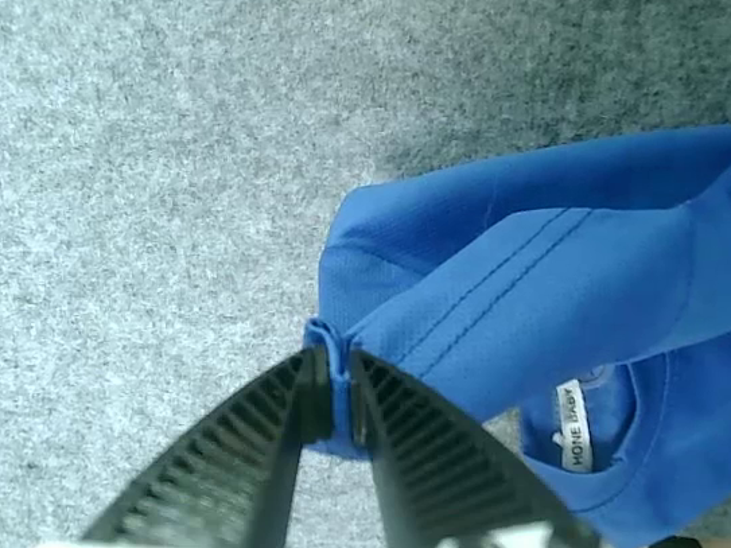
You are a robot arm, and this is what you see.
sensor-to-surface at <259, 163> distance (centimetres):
23.4
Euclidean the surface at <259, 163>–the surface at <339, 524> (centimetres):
16.1
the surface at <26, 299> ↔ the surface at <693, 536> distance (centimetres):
29.3
